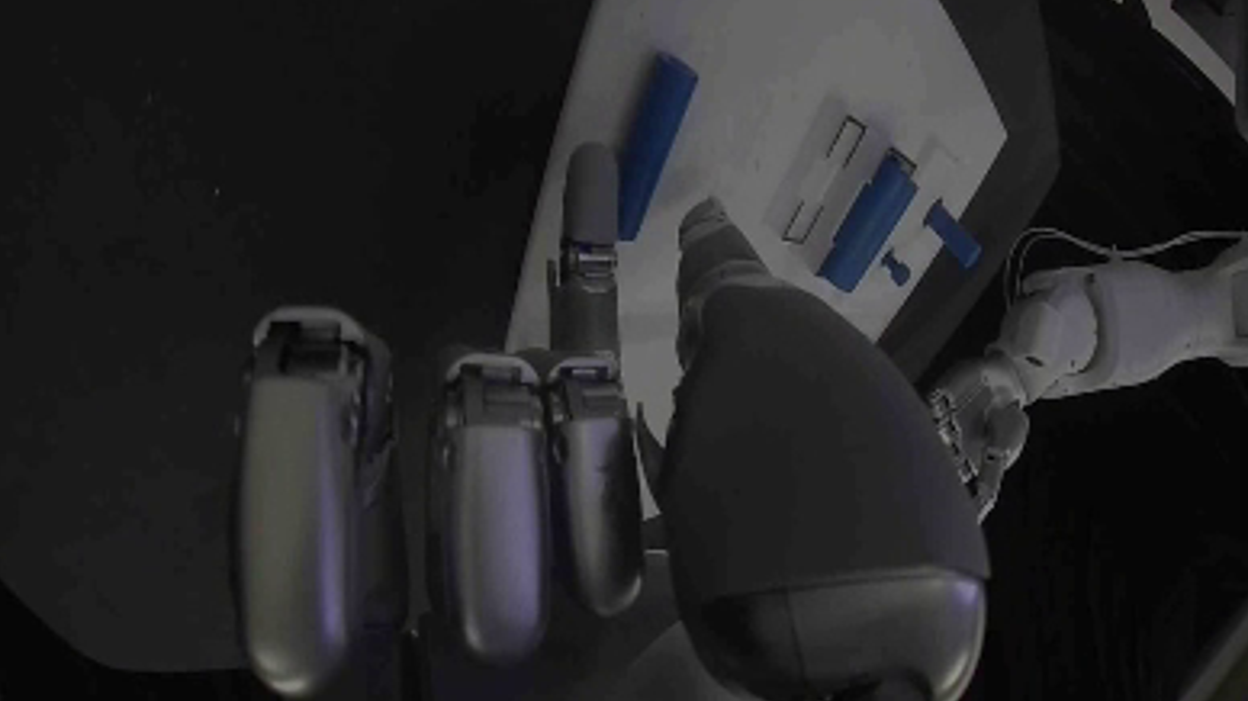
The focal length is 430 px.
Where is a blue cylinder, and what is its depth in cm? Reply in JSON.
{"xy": [889, 194], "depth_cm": 18.6}
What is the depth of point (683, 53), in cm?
13.0
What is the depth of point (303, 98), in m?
0.09
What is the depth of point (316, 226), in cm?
11.0
